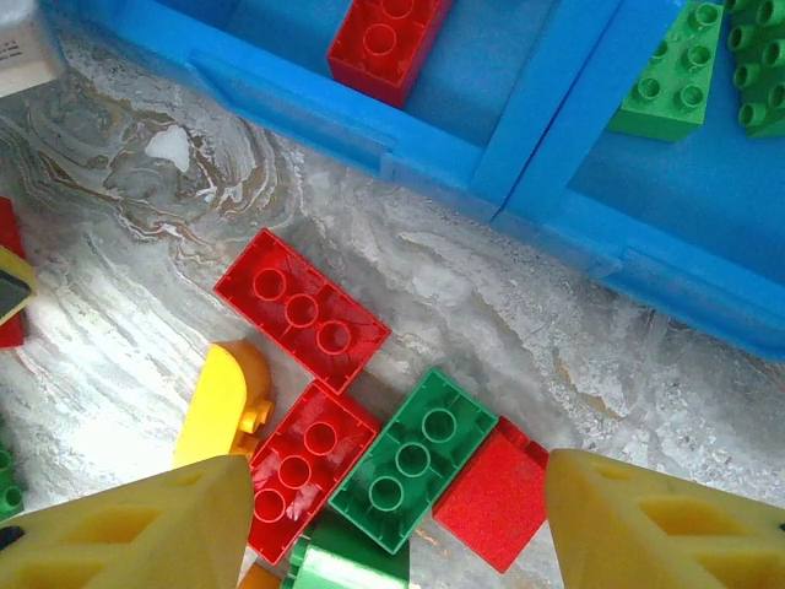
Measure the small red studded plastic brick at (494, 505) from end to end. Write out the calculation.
Real size ≈ 4.4 cm
Edges: (465, 544), (540, 447)
Size in pixels = √((540 − 465)² + (544 − 447)²) = 123 px
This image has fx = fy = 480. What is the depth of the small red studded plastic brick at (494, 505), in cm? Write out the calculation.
Depth = focal length × real size ÷ size in pixels = 480 × 4.4 ÷ 123 = 17.2 cm
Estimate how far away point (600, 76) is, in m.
0.11
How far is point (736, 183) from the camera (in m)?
0.20
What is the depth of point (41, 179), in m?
0.21
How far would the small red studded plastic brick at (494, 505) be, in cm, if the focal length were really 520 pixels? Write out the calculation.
Depth = focal length × real size ÷ size in pixels = 520 × 4.4 ÷ 123 = 18.6 cm
